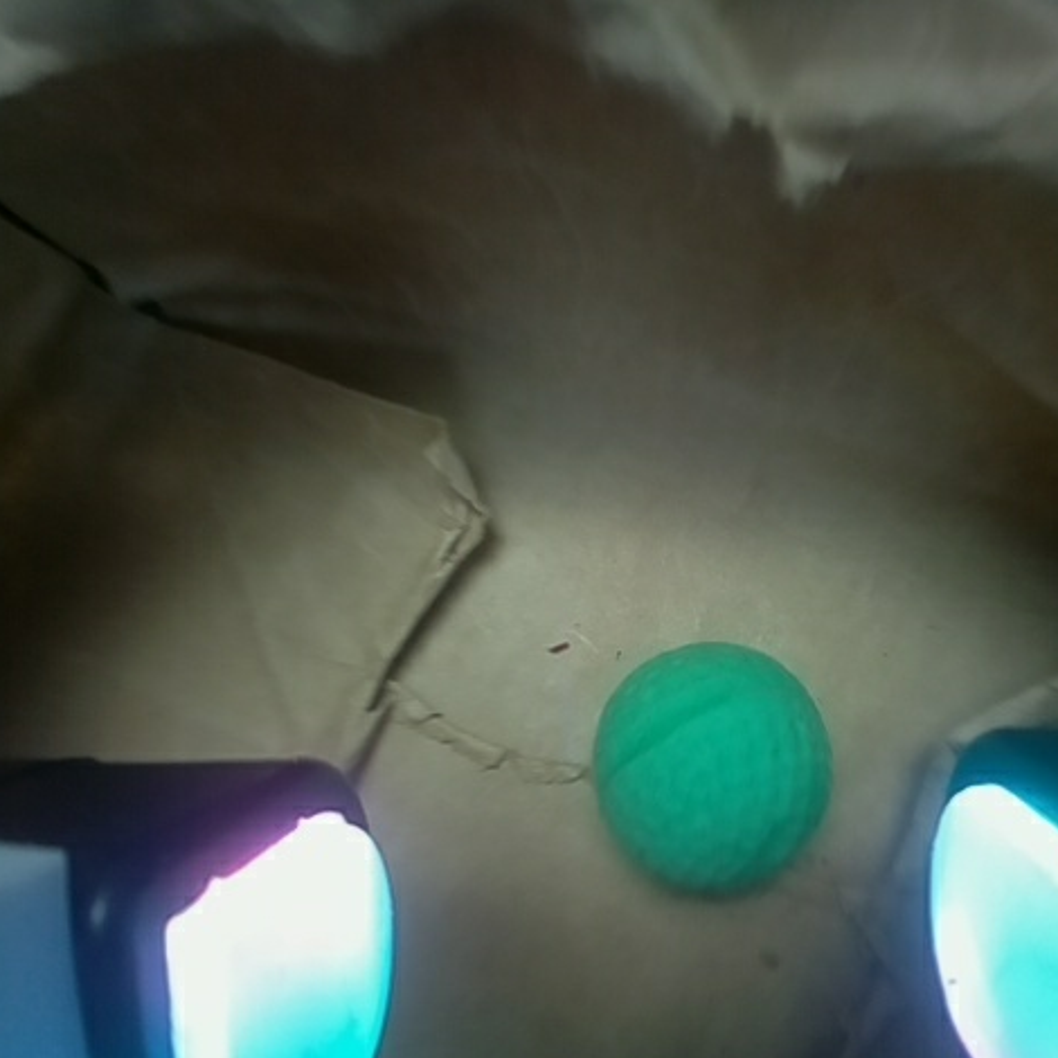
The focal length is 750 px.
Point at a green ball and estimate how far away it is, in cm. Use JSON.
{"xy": [714, 768], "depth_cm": 13.0}
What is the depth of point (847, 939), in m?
0.135
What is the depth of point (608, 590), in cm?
15.2
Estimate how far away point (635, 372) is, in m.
0.153
